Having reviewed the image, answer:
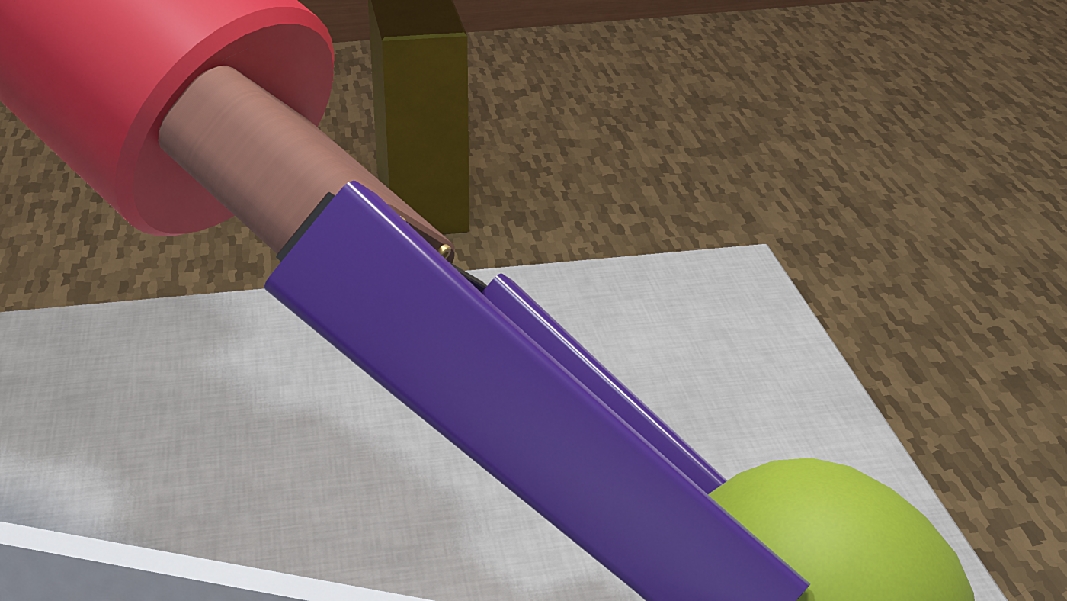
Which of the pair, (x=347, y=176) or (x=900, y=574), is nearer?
(x=900, y=574)

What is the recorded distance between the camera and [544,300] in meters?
0.635

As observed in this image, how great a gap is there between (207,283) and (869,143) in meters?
1.187

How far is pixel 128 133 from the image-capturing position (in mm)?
320

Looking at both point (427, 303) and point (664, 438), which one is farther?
point (664, 438)

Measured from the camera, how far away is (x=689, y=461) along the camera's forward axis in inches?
13.56

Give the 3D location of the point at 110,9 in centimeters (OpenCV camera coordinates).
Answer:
(-10.2, -7.0, 32.4)

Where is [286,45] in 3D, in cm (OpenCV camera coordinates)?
(-6.3, -6.5, 34.1)

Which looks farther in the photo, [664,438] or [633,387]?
[633,387]

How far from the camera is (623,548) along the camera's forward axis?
0.855 ft

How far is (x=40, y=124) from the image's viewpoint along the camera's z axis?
34.2 centimetres

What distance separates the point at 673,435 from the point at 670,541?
91 mm

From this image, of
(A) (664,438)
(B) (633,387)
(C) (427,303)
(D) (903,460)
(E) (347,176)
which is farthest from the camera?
(B) (633,387)

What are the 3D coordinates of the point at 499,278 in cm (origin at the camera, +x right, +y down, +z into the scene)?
(-0.9, -0.6, 37.4)

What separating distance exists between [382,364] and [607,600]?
23.3 centimetres

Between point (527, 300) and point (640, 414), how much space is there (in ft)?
0.151

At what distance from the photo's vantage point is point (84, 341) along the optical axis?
60.1 cm

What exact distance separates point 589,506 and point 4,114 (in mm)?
2410

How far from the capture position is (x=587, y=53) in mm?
2715

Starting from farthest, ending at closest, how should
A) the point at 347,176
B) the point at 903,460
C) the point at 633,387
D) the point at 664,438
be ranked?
1. the point at 633,387
2. the point at 903,460
3. the point at 664,438
4. the point at 347,176

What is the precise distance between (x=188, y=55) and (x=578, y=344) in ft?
0.420

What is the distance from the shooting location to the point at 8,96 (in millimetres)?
347

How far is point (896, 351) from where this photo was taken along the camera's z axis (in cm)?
184.0
